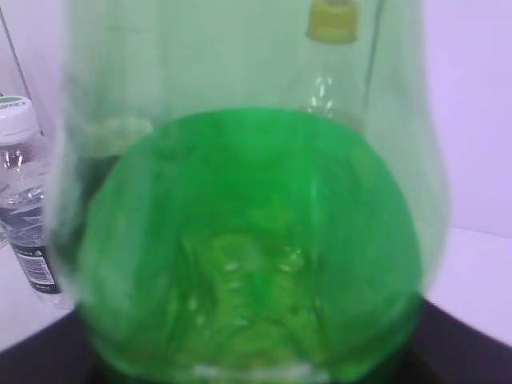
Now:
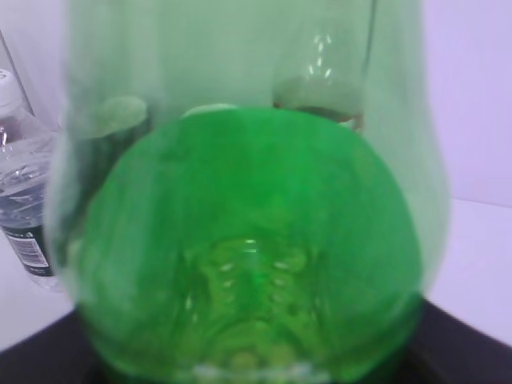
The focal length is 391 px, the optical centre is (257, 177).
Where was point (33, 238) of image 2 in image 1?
[41, 256]
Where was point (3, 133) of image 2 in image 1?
[19, 156]
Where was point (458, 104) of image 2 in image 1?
[455, 134]
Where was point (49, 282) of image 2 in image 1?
[53, 299]
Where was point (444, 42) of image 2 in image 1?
[441, 75]
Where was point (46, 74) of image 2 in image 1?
[57, 95]
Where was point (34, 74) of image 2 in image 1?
[46, 94]
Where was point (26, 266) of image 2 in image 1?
[32, 283]
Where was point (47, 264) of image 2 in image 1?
[53, 281]
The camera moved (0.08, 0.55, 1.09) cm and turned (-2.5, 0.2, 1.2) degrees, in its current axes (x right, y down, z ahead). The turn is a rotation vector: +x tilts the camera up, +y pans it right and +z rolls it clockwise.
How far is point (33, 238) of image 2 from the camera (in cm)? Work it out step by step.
In image 1: (41, 256)
Lens distortion: small
Corrected for the turn = (41, 256) rotated by (2.5, -0.2, -1.2) degrees = (42, 243)
Shift in x = 42 - 33 = 9 px, too small to triangulate
Estimated depth ≈ 29.6 cm
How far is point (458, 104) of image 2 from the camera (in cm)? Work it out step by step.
In image 1: (455, 134)
Lens distortion: small
Corrected for the turn = (455, 134) rotated by (2.5, -0.2, -1.2) degrees = (453, 113)
Shift in y = 113 - 104 = 9 px, too small to triangulate
Estimated depth ≈ 36.3 cm
